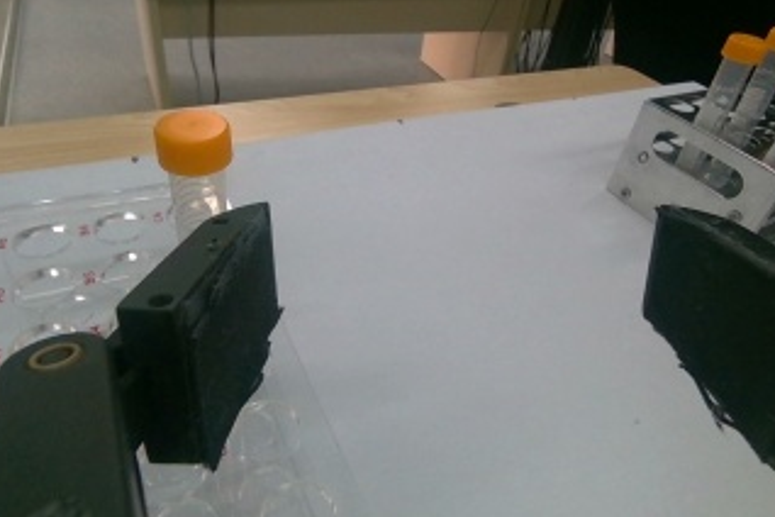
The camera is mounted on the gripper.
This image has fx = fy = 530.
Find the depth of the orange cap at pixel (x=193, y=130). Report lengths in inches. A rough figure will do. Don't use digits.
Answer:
six inches
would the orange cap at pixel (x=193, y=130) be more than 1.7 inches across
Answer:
no
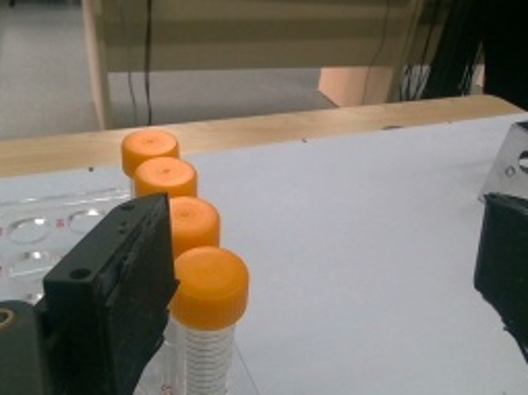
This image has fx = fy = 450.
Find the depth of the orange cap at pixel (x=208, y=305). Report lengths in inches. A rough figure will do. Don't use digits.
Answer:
four inches
